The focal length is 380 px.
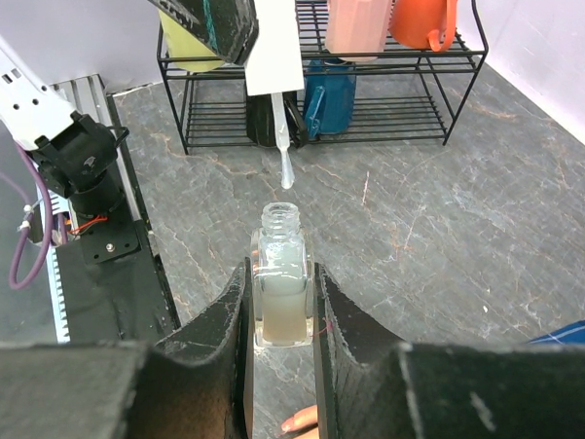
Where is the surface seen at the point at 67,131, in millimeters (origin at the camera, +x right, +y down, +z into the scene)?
(-248, -96, 416)

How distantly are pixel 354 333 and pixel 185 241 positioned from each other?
0.468 metres

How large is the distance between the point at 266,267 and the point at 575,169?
26.76 inches

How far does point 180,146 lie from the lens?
0.617 m

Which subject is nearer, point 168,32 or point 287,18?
point 287,18

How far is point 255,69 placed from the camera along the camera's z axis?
0.102 metres

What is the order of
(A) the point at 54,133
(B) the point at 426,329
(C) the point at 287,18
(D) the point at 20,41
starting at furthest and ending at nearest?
(D) the point at 20,41
(B) the point at 426,329
(A) the point at 54,133
(C) the point at 287,18

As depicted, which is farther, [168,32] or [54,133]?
[168,32]

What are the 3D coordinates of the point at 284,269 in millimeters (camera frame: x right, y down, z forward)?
(-2, 16, 120)

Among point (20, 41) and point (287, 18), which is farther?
point (20, 41)

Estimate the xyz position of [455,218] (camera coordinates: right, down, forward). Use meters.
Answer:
(0.236, -0.001, 0.550)

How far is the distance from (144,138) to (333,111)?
31.2 centimetres

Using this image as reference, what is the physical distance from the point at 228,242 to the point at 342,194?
0.183m

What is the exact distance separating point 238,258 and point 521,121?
55.2 cm

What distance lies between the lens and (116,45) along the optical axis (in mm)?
689

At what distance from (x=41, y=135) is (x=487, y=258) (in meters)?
0.559

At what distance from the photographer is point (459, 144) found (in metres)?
0.633

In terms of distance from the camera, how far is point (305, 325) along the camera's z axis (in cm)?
12.9

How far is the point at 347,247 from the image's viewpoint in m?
0.520

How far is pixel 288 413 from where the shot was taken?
406mm

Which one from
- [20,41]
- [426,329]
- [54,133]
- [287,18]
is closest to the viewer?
[287,18]

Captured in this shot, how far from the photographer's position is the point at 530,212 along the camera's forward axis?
559 millimetres

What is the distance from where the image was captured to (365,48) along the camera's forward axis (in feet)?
1.633
